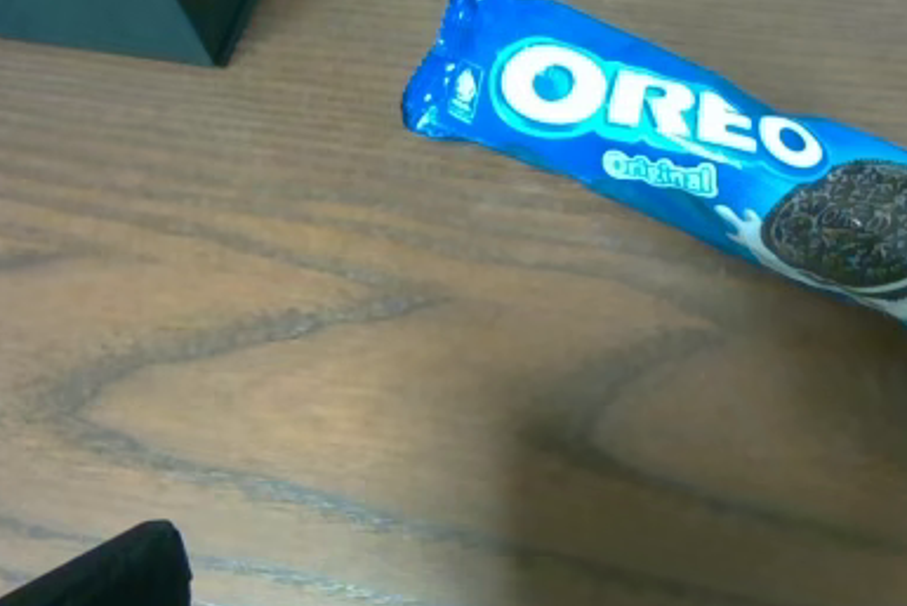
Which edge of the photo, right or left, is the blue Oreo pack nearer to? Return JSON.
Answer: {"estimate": "right"}
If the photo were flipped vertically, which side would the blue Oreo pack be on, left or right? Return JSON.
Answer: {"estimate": "right"}
